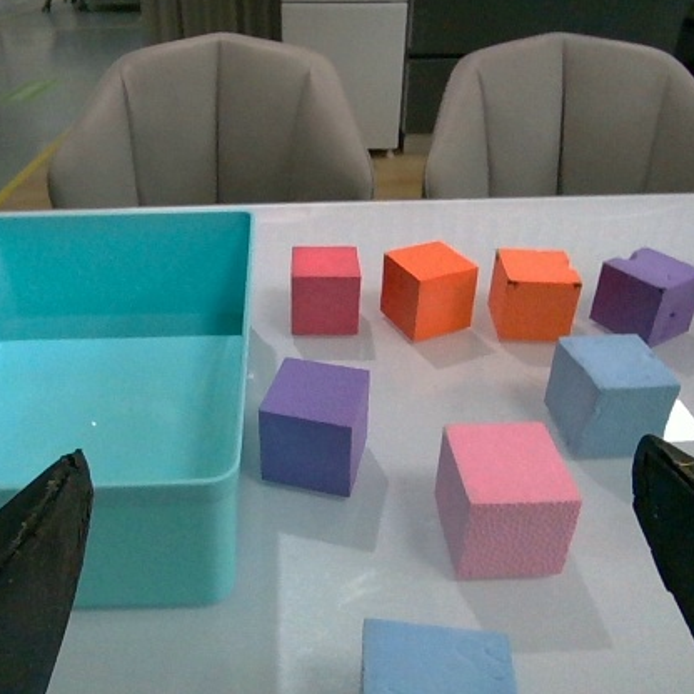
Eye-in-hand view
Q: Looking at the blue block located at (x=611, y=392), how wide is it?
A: It measures about 8.7 cm.
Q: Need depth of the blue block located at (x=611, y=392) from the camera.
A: 41.9 cm or so.
